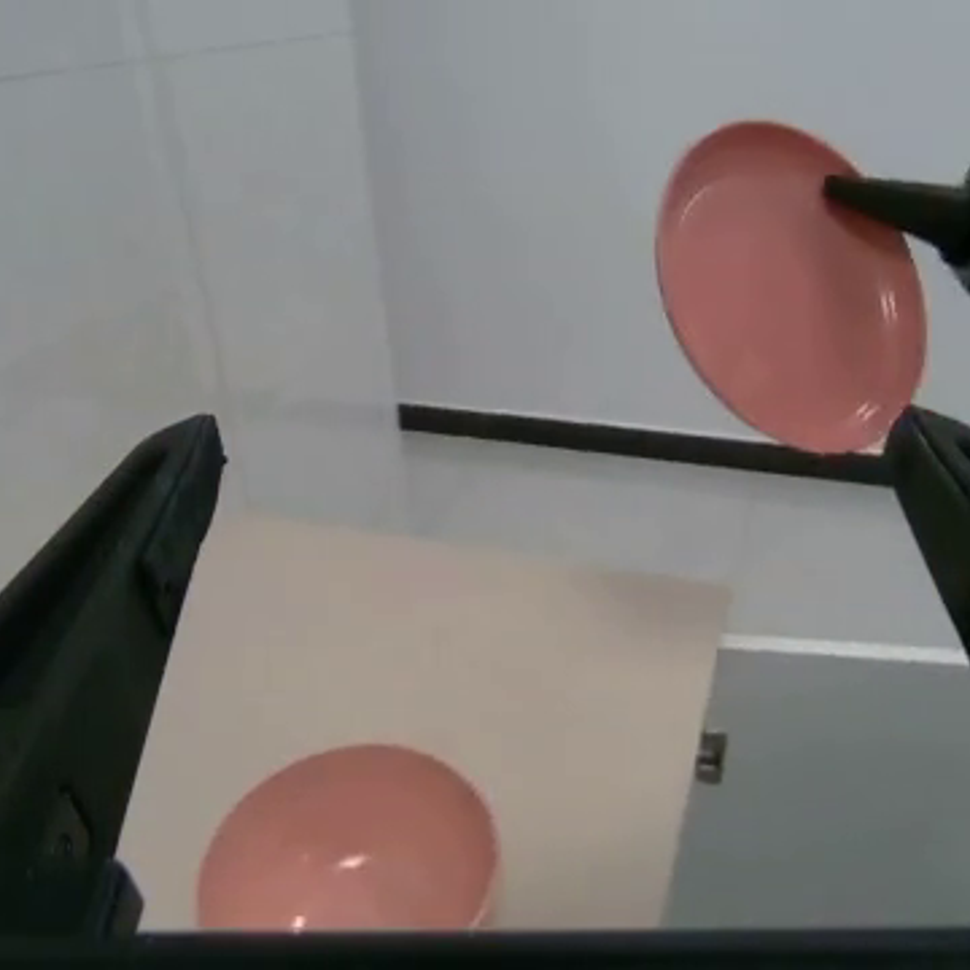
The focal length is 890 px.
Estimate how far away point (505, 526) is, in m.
1.871
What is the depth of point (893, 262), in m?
0.490
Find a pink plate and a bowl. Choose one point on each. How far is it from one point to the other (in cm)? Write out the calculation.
Pink plate: pixel (782, 284), depth ≈ 48.3 cm
Bowl: pixel (346, 842), depth ≈ 49.3 cm
Difference in the image plane ≈ 39.1 cm
Depth difference = 49.3 - 48.3 = 1.0 cm
Distance = sqrt(difference in the image plane^2 + depth difference^2) = sqrt(39.1^2 + 1.0^2) = 39.1 cm
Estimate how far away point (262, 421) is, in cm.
106.4
